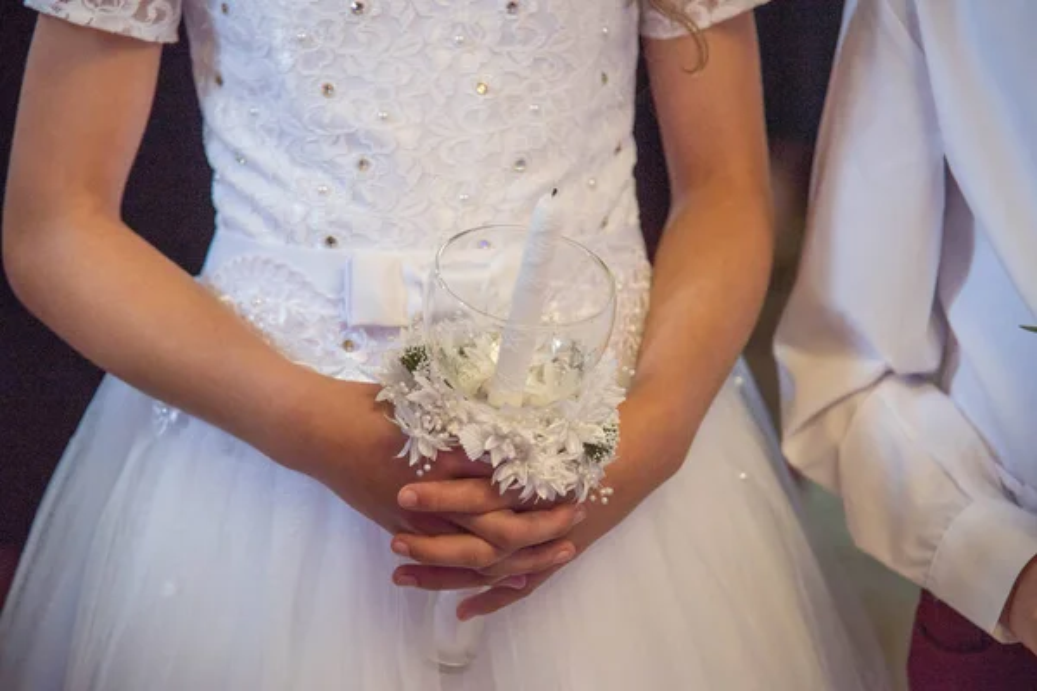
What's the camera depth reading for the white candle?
About 71.6 cm.
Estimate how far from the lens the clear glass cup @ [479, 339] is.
About 74.9 cm.
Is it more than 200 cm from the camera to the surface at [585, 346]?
No.
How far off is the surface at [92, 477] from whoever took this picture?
About 94.3 cm.
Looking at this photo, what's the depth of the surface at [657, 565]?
About 90.4 cm.
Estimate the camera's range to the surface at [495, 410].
About 74.0 cm.
